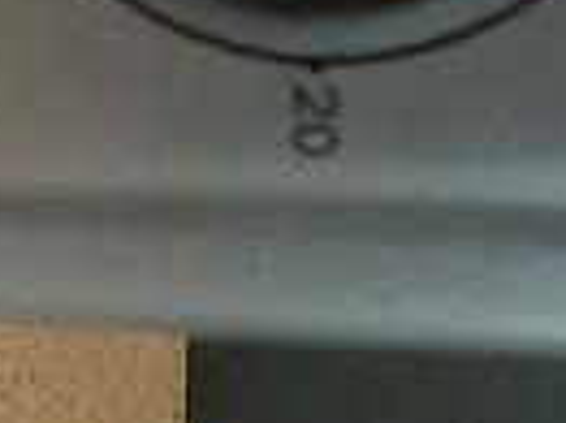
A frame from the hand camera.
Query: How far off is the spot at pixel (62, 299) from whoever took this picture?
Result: 82mm
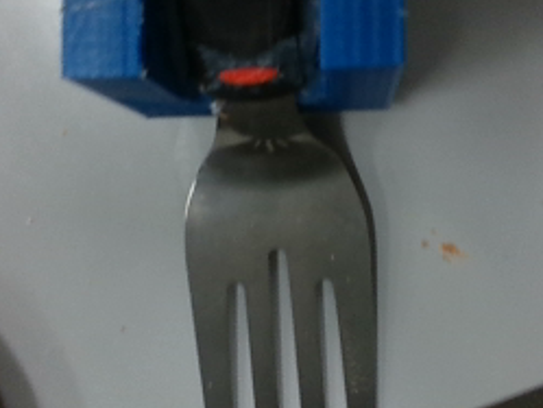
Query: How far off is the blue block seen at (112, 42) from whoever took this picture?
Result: 97mm
